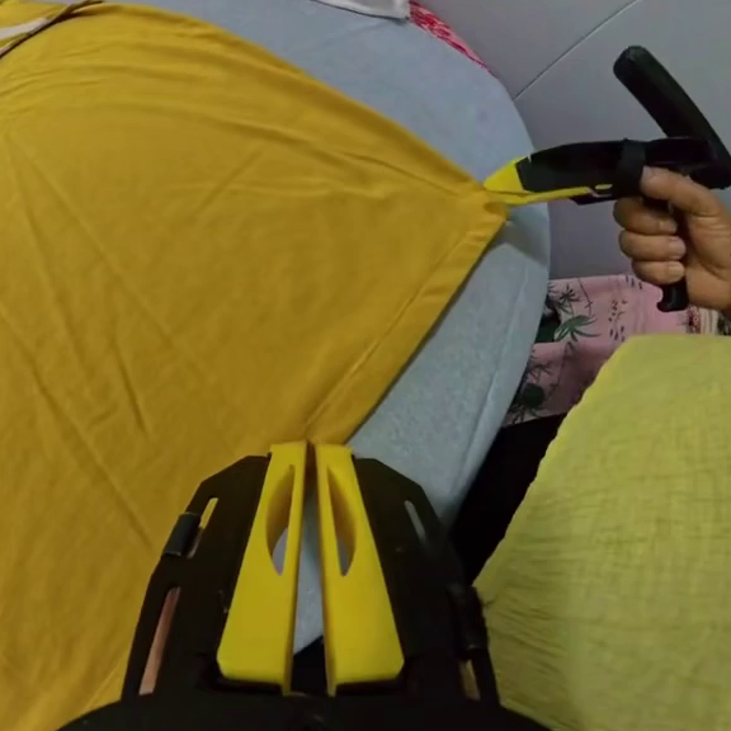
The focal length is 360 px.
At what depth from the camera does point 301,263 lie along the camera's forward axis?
0.25 m

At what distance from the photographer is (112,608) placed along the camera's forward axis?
0.13m

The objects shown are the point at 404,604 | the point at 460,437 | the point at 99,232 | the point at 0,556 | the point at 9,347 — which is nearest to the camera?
the point at 404,604

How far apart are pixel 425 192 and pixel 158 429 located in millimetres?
301

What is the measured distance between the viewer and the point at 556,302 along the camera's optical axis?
1.17 meters

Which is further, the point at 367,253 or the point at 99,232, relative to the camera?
the point at 367,253

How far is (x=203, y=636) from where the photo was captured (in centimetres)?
5.0

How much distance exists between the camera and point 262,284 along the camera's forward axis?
0.23 m

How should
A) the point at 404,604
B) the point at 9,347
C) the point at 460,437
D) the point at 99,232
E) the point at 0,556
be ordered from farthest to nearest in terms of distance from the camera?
the point at 460,437, the point at 99,232, the point at 9,347, the point at 0,556, the point at 404,604

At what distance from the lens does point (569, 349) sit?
3.490 feet

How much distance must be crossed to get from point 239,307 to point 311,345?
0.170ft

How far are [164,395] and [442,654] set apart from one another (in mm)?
187

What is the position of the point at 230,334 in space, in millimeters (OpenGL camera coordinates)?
(-81, 21, -210)

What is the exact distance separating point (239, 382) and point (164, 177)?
6.52 inches

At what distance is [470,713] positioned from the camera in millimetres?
39

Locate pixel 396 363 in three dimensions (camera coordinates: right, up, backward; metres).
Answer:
(0.022, 0.002, -0.254)

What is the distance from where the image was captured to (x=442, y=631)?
0.192 ft

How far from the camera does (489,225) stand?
0.34 metres

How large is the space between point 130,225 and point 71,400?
0.397ft

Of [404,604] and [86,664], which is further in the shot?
[86,664]

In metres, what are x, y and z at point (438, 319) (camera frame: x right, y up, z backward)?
(0.058, 0.038, -0.286)

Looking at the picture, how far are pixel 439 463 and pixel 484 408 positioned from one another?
0.07m
